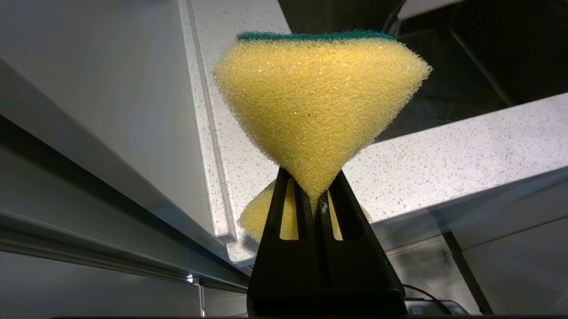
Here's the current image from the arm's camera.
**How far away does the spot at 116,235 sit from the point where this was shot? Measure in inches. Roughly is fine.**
Depth: 8 in.

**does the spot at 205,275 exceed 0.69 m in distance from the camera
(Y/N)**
N

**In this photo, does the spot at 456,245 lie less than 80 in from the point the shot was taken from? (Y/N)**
Y

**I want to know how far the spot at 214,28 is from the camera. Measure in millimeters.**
476 mm, roughly.

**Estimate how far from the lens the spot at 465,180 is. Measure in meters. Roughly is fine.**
0.35 m from the camera.

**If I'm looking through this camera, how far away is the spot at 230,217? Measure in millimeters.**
Looks like 321 mm.

